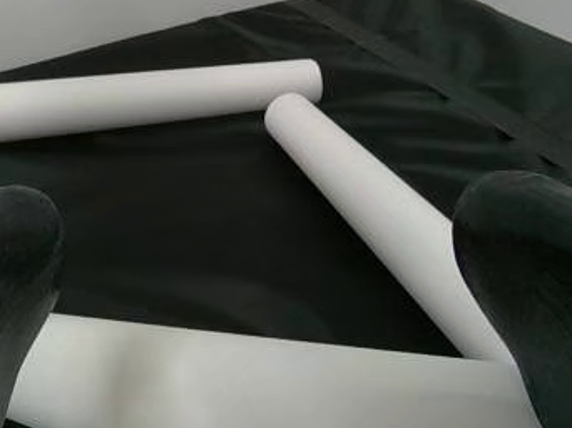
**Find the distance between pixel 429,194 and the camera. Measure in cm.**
Roughly 29.8 cm.

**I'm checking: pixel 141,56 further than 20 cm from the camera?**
yes

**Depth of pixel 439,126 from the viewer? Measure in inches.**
I'd say 13.3 in.

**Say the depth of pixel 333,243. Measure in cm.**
Roughly 26.9 cm.

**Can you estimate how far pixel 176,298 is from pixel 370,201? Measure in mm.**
They're about 78 mm apart.

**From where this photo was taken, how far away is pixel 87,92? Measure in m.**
I'd estimate 0.294 m.

